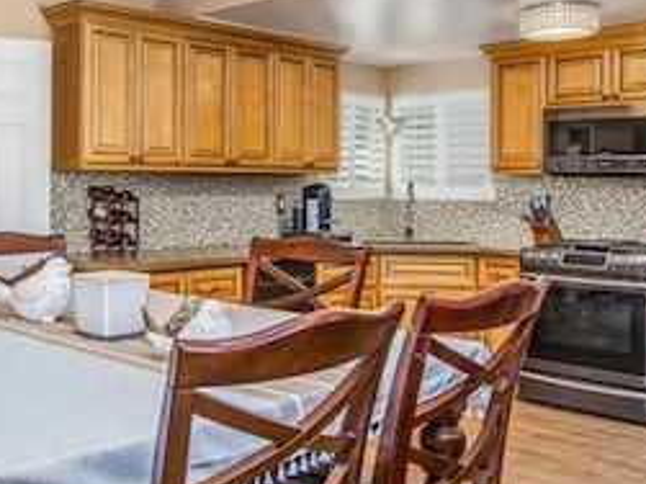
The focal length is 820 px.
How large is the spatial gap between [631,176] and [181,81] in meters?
2.83

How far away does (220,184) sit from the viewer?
5138 millimetres

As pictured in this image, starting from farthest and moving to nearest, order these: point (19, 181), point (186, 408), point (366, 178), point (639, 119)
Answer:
point (366, 178) > point (639, 119) > point (19, 181) > point (186, 408)

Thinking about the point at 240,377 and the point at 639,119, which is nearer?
the point at 240,377

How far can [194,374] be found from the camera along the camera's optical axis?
3.36 ft

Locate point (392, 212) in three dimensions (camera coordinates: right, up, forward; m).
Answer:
(0.50, 0.24, 6.72)

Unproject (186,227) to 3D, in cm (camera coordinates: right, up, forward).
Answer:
(-84, 9, 495)

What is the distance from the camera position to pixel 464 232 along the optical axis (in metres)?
6.39

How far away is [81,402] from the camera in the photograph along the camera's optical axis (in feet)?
4.69

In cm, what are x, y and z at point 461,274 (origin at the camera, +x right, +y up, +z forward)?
(83, -19, 555)

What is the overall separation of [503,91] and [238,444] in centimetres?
468

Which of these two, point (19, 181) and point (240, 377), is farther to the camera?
point (19, 181)

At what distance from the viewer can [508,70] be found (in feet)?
18.5

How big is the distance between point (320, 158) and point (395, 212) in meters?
1.47

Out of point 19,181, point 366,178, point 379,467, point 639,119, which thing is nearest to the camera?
point 379,467

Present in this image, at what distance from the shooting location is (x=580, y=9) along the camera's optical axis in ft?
14.2

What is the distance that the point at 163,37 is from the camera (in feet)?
14.0

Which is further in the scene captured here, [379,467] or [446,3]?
[446,3]

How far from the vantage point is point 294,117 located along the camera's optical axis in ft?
16.9

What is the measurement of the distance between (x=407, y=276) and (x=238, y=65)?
71.3 inches

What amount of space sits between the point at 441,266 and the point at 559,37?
1.70m

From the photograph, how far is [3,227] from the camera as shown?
12.6 ft

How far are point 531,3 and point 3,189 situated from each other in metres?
2.82
